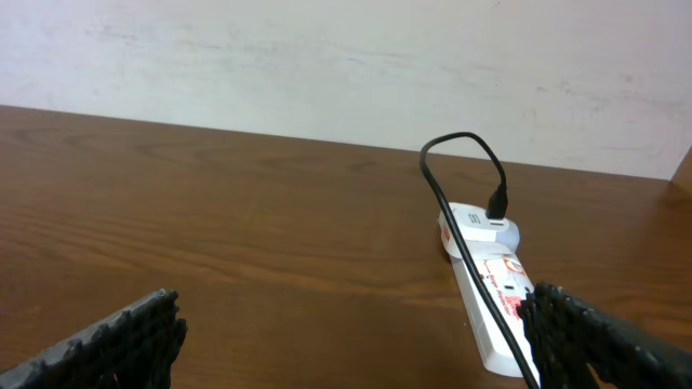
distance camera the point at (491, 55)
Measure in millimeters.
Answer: About 528 mm.
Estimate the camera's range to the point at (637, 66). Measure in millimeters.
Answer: 520 mm.
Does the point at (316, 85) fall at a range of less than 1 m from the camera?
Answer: yep
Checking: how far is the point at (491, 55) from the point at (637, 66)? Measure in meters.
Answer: Looks like 0.217 m.
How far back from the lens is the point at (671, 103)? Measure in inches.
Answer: I'd say 21.3 in.
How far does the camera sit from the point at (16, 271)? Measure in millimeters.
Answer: Approximately 308 mm.
